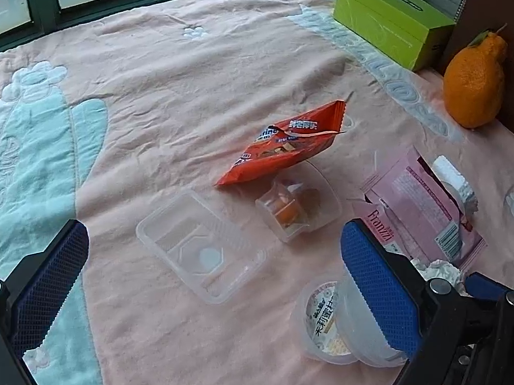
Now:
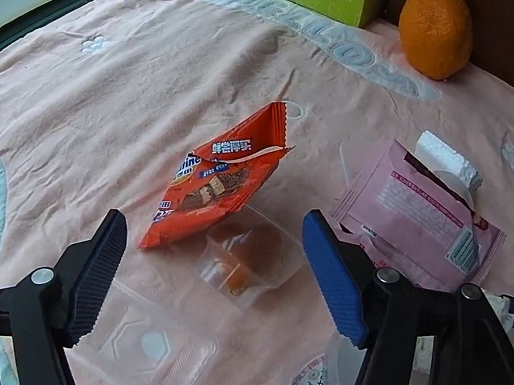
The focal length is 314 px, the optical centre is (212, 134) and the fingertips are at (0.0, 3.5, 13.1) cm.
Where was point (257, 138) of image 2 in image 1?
[321, 123]
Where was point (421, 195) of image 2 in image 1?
[424, 187]
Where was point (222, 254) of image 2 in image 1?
[284, 191]
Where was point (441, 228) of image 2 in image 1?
[435, 216]
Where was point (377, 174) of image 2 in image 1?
[396, 167]
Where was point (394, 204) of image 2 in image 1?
[404, 188]
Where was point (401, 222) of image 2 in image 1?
[406, 202]
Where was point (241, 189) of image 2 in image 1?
[307, 150]
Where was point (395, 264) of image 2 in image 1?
[399, 236]
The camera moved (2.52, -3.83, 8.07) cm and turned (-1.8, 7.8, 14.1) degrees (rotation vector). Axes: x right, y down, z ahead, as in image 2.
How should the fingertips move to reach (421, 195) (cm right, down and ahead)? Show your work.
Match in image 1: (424, 187)
Lens distortion: too large to triangulate
Depth by eye ≈ 14.7 cm
Right of the camera ≈ 11.9 cm
Down from the camera ≈ 3.5 cm
From the fingertips = (right, down, depth) - fingertips = (11.9, 3.5, 14.7) - (0.0, 3.5, 13.1) = (11.9, 0.0, 1.6) cm
Between the fingers? no
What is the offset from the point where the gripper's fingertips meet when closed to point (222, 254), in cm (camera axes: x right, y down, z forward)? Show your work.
Match in image 1: (284, 191)
Lens distortion: small
Corrected for the turn = (284, 191) rotated by (1.8, -7.8, -14.1) degrees = (250, 166)
Parallax in y = 166 - 254 = -88 px
Pixels from centre = 166 - 134 = 32 px
Depth = (focal length * move down - pixels from centre * move ahead) / parallax = (314 * (-3.83) - 32 * 8.07) / (-88) = (-1202.62 - 258.24) / (-88) = -1460.86 / (-88) = 16.6 cm
Right of the camera ≈ 0.6 cm
Down from the camera ≈ 6.7 cm
From the fingertips = (right, down, depth) - fingertips = (0.6, 6.7, 16.6) - (0.0, 3.5, 13.1) = (0.6, 3.2, 3.5) cm
Between the fingers? no
